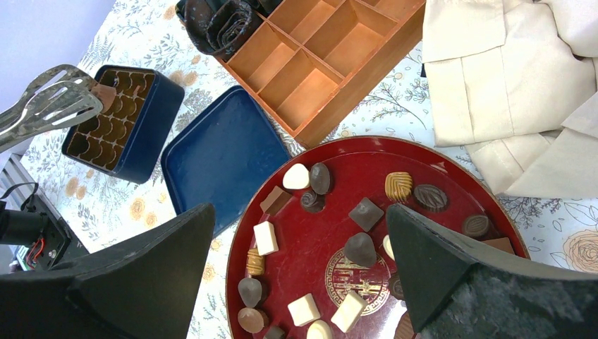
Question: Find the real distance, not the image one, between the surface at (405, 49) and the surface at (473, 121).
Answer: ~12.6 centimetres.

Question: Find the real distance, not the image one, between the surface at (306, 232) and the surface at (116, 219).
Answer: ~35.7 centimetres.

Question: Find the real distance, not the image one, between the surface at (25, 205) and the surface at (223, 157).
Answer: ~52.2 centimetres.

Question: Estimate how far from the lens the surface at (405, 49) is.
Answer: ~36.0 centimetres.

Question: which is deeper the surface at (280, 284) or the surface at (25, 205)
Answer: The surface at (25, 205).

Question: Quick one: depth of the surface at (116, 219)?
Answer: ~51.4 centimetres.

Question: What is the distance between the camera and the surface at (473, 121)?
Answer: ~29.1 centimetres.

